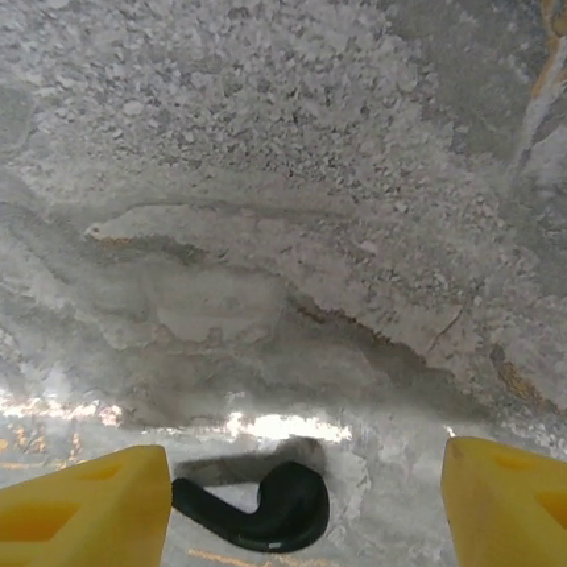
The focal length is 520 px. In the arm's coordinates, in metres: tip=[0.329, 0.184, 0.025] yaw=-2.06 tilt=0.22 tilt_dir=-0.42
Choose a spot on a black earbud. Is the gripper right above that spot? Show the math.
Black earbud: pixel (264, 508)
Going straight down, the gripper lands at: (305, 430)
Offset right in the picture ≈ -0.008 m
Offset up in the picture ≈ -0.012 m
Picture right, in the arm's axes = (cos(yaw), sin(yaw)) = (cos(-2.06), sin(-2.06)) = (-0.470, -0.883)
Picture up, in the arm's axes = (-sin(yaw), cos(yaw)) = (0.883, -0.470)
Move = offset right · picture right + offset up · picture up = -0.008 · (-0.470, -0.883) + (-0.012) · (0.883, -0.470) = (-0.007, 0.013) m
Goal = tip + move = (0.329, 0.184) + (-0.007, 0.013) = (0.322, 0.197) m
Distance to move = √((-0.007)² + 0.013²) = 0.015 m
Lined up (within 0.02 m)? 0.015 < 0.02, so yes
